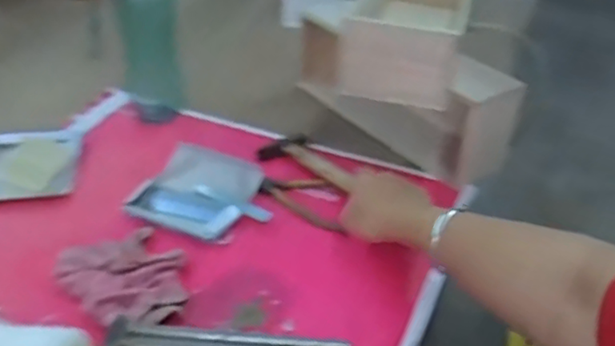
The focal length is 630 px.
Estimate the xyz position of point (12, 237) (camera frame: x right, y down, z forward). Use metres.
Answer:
(-0.328, 0.072, 0.700)

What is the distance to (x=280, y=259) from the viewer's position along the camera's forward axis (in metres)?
0.674

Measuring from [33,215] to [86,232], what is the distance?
0.072 metres

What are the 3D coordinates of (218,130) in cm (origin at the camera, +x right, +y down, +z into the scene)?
(-12.8, -6.0, 90.0)

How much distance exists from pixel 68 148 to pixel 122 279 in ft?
0.841

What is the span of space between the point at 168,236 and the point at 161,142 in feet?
0.687

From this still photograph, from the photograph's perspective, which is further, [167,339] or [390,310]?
[390,310]

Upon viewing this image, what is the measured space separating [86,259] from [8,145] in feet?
0.887

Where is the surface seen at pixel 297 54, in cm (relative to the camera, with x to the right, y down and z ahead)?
(-1.6, -18.4, 98.1)

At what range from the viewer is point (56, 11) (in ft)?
3.749

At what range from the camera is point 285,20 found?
122.7cm

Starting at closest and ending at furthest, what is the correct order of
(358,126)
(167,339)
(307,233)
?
(167,339)
(307,233)
(358,126)

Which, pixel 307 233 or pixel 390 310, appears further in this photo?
pixel 307 233

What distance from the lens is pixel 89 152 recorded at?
0.840 metres

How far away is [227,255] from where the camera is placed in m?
0.685

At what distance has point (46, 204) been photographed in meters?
0.747

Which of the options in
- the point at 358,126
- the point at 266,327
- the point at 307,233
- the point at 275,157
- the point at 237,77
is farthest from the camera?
the point at 237,77

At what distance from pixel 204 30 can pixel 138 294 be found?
0.794 metres

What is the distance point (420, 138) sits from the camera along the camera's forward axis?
925mm

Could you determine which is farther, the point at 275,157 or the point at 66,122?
the point at 66,122

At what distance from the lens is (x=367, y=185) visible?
65.4 cm

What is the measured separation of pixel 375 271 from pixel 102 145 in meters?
0.434

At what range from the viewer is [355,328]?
0.606 m
